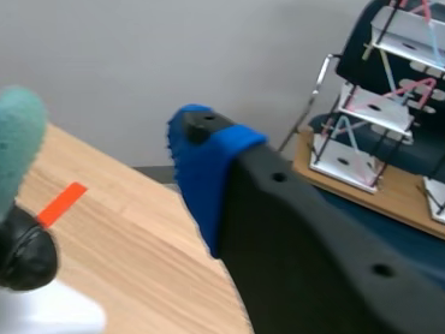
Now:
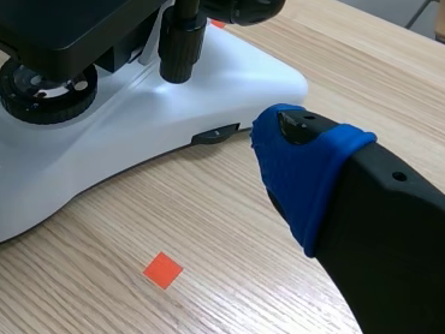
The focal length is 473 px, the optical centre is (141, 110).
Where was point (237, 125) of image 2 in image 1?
out of view
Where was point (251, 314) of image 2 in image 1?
out of view
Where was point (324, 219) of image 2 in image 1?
on the gripper
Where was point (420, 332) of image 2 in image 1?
on the gripper
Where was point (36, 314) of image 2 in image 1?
out of view
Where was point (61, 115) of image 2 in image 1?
out of view
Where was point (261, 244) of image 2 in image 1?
out of view
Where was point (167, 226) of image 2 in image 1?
out of view
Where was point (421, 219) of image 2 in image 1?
on the gripper
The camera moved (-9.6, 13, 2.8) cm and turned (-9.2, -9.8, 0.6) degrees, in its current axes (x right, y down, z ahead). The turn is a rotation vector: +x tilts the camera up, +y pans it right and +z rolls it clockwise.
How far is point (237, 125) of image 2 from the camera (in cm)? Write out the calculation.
Match in image 1: out of view, so can't triangulate
Estimated depth ~ 37.8 cm
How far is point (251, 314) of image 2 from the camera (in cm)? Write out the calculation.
Match in image 1: out of view, so can't triangulate
Estimated depth ~ 29.4 cm
